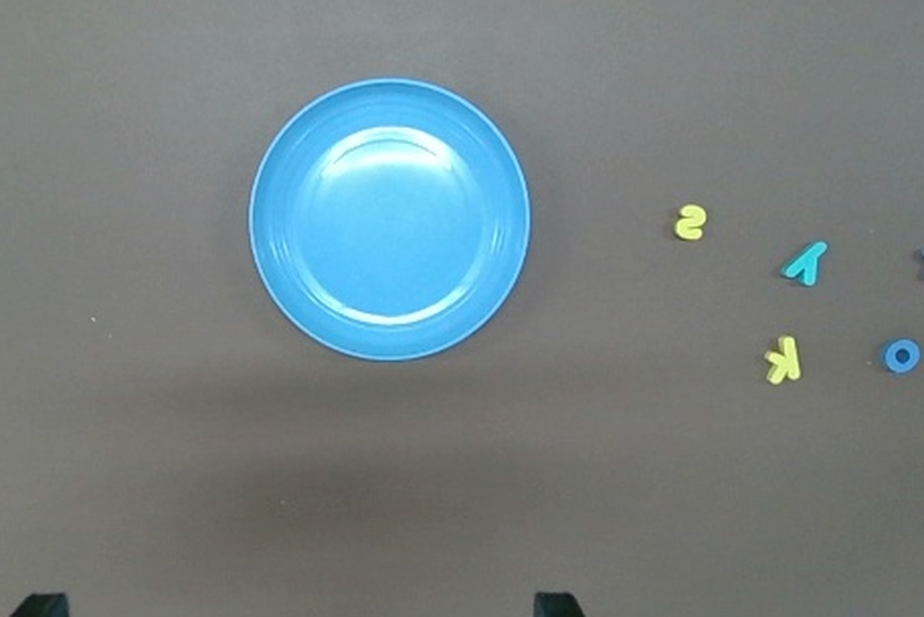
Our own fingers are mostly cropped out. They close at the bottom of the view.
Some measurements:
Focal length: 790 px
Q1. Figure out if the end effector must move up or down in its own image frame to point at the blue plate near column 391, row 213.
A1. up

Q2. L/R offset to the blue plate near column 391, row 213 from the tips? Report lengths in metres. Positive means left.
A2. -0.036

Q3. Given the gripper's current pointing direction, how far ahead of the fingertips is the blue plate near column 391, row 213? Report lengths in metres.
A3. 0.415

